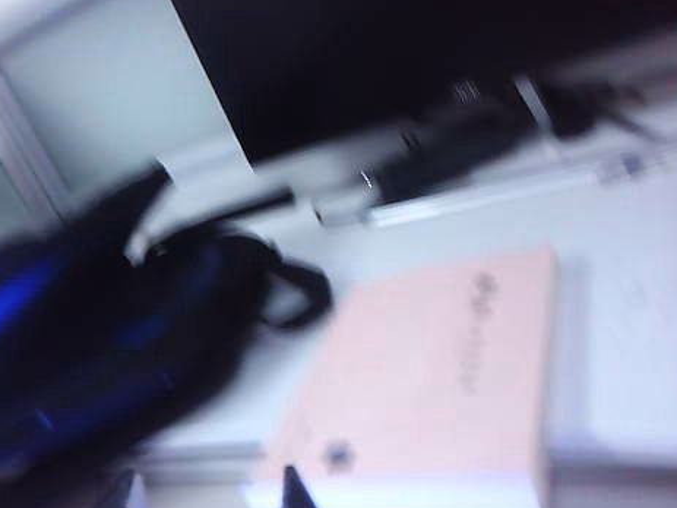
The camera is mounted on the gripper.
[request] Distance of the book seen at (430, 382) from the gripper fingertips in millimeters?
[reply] 312
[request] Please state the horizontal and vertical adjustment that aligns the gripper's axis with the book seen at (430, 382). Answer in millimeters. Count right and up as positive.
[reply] (93, -201)
